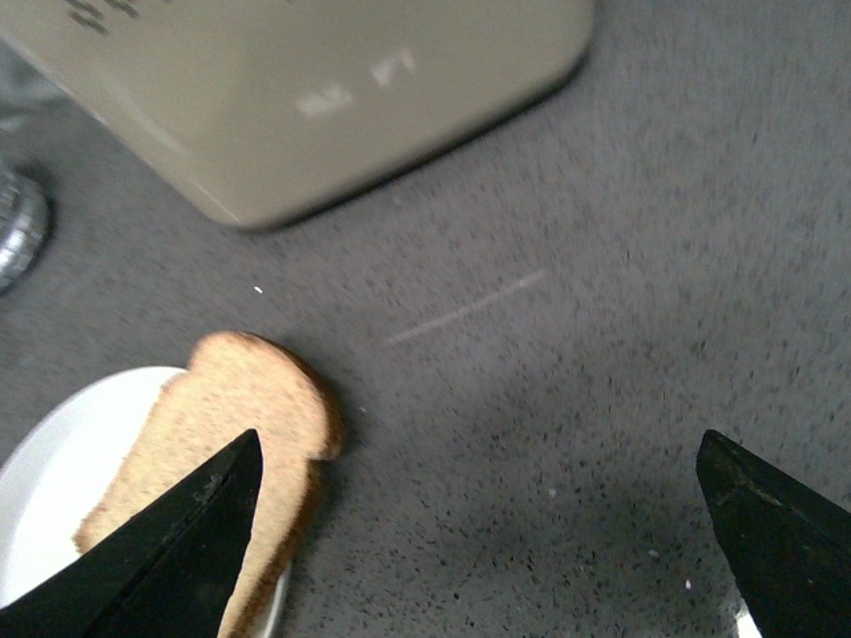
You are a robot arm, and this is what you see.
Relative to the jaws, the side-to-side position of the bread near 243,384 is 9.1 centimeters left.
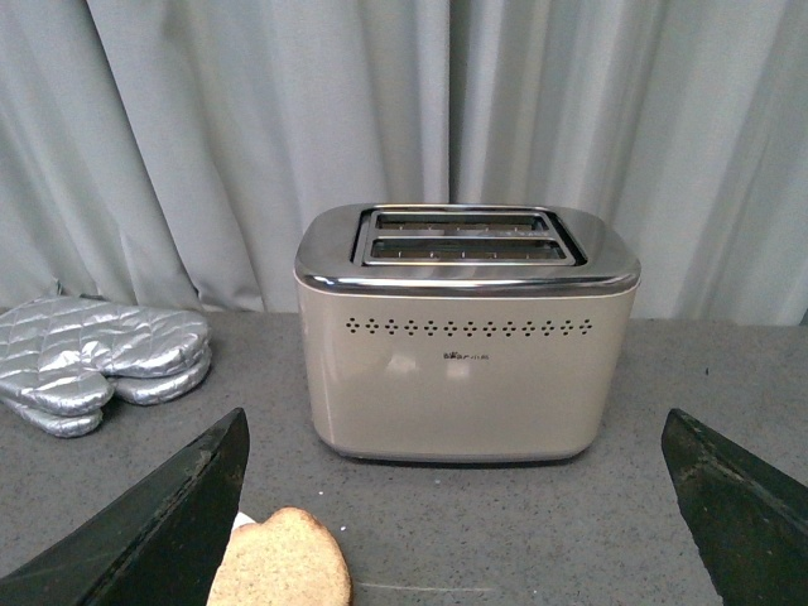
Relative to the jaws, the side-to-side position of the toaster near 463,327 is 3.2 centimeters right.
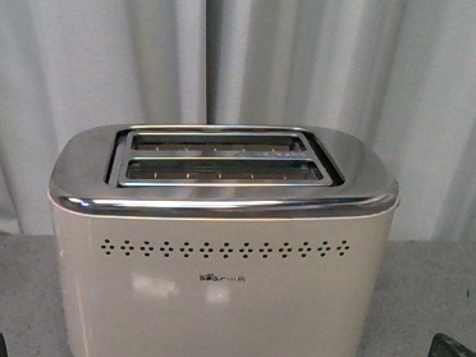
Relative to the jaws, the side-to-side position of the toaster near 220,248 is 2.8 centimeters right.
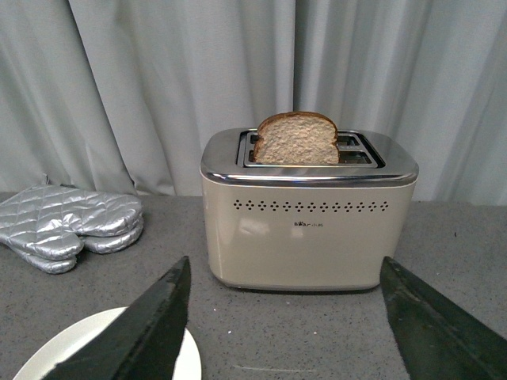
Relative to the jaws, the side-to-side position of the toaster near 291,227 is 3.3 centimeters right.
